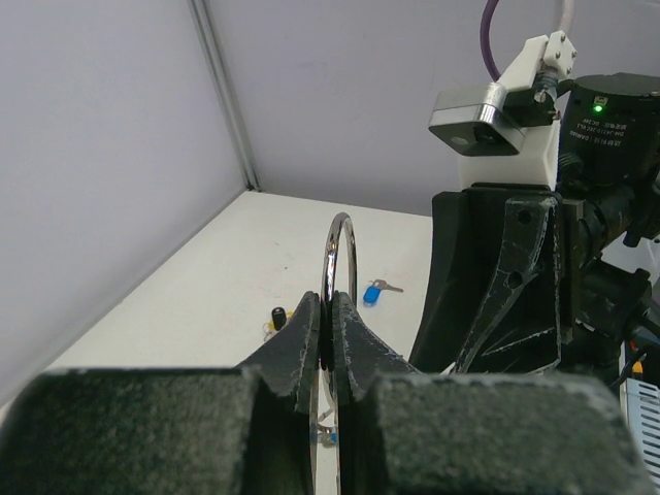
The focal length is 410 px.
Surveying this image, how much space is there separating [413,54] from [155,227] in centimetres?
59.4

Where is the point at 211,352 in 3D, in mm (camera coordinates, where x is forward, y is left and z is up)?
(625, 184, -156)

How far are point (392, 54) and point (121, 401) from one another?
765 millimetres

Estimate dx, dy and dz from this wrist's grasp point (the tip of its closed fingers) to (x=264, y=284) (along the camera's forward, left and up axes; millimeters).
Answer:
(579, 119, -40)

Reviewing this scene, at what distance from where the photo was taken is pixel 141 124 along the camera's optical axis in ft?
2.490

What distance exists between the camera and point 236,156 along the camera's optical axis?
39.69 inches

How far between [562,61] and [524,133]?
0.128ft

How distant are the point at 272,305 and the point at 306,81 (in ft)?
1.497

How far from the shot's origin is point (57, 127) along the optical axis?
63.0 cm

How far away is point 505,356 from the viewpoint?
0.227m

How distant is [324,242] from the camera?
2.613ft

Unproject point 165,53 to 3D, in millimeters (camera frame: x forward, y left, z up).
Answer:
(777, 320, 385)

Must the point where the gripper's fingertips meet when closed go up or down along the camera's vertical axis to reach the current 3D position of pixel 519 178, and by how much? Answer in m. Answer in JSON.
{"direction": "up", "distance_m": 0.058}

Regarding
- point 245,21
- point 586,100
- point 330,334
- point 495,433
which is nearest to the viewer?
point 495,433

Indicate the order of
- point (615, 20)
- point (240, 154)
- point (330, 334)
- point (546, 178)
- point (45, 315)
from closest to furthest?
1. point (330, 334)
2. point (546, 178)
3. point (615, 20)
4. point (45, 315)
5. point (240, 154)

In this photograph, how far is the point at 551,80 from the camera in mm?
202

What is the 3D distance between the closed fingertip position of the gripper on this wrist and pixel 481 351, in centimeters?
11.1

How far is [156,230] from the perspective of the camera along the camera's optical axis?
832mm

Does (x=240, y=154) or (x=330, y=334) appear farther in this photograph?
(x=240, y=154)

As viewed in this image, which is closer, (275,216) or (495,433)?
(495,433)

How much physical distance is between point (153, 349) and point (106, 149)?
36.0 centimetres

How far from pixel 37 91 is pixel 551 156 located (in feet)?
2.297

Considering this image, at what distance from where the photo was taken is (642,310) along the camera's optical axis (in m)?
0.423

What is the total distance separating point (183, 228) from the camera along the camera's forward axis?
89.2 centimetres

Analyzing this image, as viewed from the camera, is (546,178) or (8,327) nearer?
(546,178)

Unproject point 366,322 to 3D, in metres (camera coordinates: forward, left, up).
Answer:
(0.623, -0.056, -0.109)

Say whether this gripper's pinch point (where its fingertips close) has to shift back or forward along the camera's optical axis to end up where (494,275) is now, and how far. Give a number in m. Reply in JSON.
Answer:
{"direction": "forward", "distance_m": 0.070}
